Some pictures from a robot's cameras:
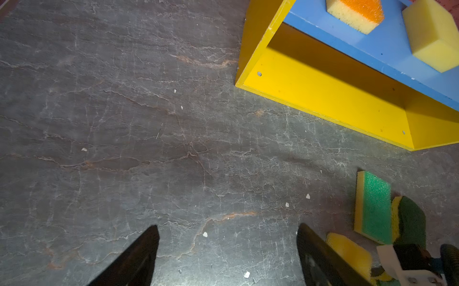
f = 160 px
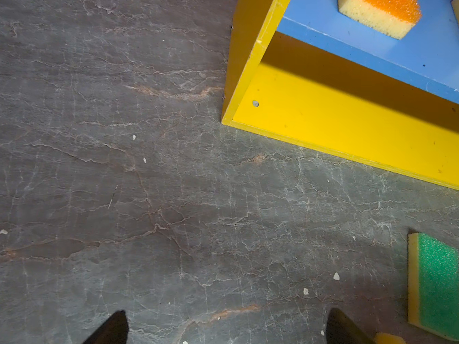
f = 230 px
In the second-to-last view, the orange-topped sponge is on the right.
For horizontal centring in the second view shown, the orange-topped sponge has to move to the left.
